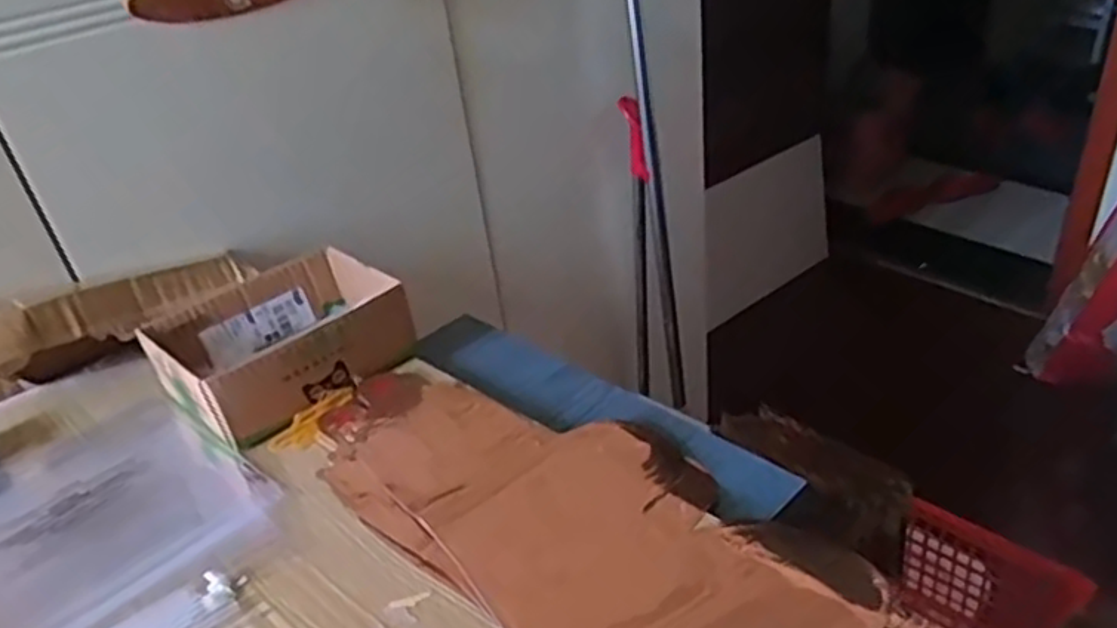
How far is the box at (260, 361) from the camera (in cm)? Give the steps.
Edges: (173, 401), (403, 285)
Real span ≈ 22.0 cm
Span in the image = sqrt((403 - 173)^2 + (401 - 285)^2) = 258 px
Focal length ≈ 870 px
Distance = focal length * real span / span in the image = 870 * 22.0 / 258 = 74.2 cm
